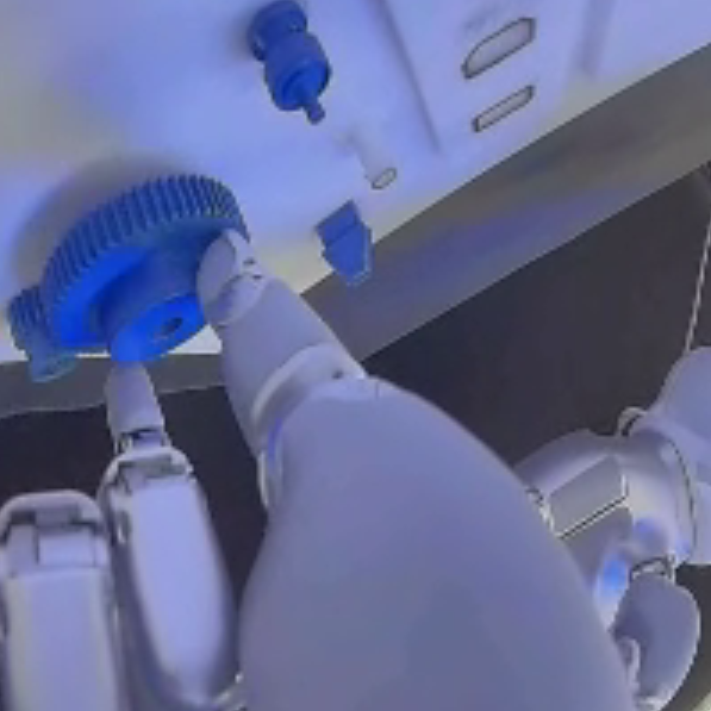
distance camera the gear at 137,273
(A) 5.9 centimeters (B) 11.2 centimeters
(B) 11.2 centimeters

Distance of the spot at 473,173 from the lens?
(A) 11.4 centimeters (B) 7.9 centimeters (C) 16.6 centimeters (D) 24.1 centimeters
(D) 24.1 centimeters

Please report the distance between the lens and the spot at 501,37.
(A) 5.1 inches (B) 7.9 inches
(A) 5.1 inches

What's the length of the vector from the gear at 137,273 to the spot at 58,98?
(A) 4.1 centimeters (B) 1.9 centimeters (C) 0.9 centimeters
(A) 4.1 centimeters

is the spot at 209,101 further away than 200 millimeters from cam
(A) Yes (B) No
(B) No

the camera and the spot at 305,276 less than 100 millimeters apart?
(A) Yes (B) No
(B) No

